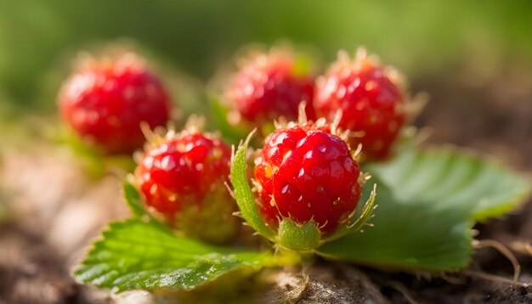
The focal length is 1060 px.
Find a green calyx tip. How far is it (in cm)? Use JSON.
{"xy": [298, 235], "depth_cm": 13.5}
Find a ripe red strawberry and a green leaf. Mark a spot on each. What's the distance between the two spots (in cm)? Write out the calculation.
Ripe red strawberry: at (189, 183), depth ≈ 14.5 cm
Green leaf: at (430, 211), depth ≈ 16.0 cm
Difference across the image ≈ 3.6 cm
Depth difference = 16.0 - 14.5 = 1.5 cm
Total distance = √(difference across the image² + depth difference²) = √(3.6² + 1.5²) = 3.9 cm
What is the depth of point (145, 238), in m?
0.149
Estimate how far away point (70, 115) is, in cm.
17.1
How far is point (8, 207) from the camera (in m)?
0.193
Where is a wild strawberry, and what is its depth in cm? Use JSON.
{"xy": [307, 178], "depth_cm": 13.3}
